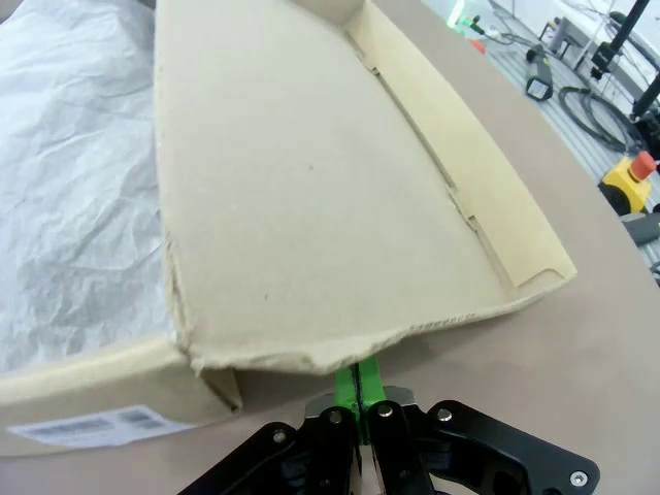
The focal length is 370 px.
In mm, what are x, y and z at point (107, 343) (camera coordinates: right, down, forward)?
(-90, 30, 125)

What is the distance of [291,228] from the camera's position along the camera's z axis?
0.11m

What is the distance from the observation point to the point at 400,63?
0.29m

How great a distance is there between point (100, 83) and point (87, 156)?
0.06 metres

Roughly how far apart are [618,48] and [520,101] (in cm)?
64.4

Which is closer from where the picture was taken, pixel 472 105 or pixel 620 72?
pixel 472 105

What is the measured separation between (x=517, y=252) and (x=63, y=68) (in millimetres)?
307

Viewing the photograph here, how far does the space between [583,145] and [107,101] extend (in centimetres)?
68.7

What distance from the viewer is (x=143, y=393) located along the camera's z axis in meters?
0.08

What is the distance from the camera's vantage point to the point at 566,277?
19.7 centimetres

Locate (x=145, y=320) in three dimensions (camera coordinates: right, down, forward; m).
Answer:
(-0.077, 0.021, 0.134)

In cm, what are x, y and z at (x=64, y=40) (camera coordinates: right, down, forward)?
(-17.9, -14.9, 16.3)

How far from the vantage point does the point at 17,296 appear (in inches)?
4.27

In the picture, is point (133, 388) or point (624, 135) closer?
point (133, 388)

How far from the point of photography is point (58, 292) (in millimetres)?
118

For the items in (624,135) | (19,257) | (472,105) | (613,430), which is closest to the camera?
(19,257)

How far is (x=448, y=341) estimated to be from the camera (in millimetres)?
206

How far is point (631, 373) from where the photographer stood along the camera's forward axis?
0.699 feet

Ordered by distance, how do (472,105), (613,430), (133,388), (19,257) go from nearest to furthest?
(133,388) < (19,257) < (613,430) < (472,105)

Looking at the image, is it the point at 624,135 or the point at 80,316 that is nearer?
the point at 80,316

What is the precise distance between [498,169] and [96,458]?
29.8 cm

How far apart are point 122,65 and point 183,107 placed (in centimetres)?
13.1

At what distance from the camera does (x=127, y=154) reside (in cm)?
15.7
